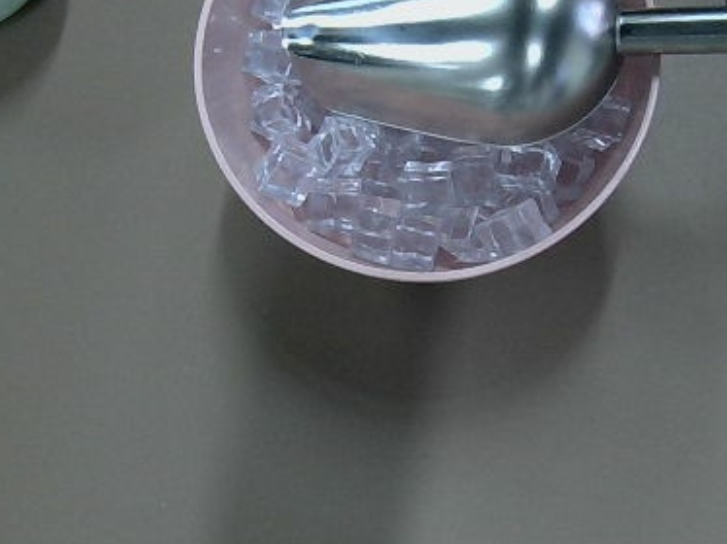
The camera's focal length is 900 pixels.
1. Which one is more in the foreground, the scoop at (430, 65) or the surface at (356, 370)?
scoop at (430, 65)
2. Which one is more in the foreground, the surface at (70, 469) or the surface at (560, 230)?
surface at (560, 230)
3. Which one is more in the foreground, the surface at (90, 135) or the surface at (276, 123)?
surface at (276, 123)
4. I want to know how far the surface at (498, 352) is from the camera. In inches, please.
17.5
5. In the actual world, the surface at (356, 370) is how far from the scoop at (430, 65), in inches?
6.3
